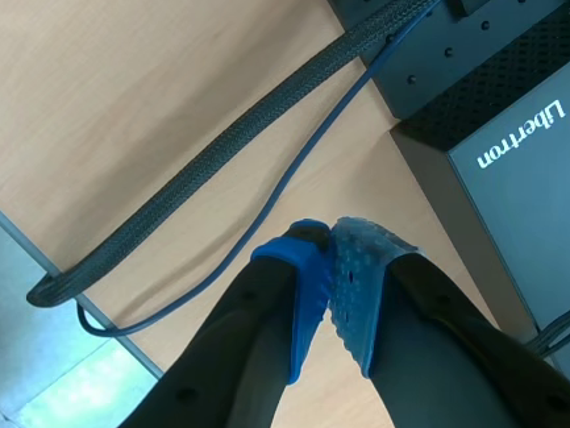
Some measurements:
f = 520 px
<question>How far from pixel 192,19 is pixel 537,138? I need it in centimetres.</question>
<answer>21.0cm</answer>
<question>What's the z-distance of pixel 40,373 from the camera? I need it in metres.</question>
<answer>1.110m</answer>
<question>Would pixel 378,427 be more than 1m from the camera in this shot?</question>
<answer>no</answer>
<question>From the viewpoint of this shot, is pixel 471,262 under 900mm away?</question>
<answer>yes</answer>
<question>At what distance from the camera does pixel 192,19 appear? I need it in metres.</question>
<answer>0.306m</answer>
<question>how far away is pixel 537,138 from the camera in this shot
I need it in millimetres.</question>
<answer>292mm</answer>
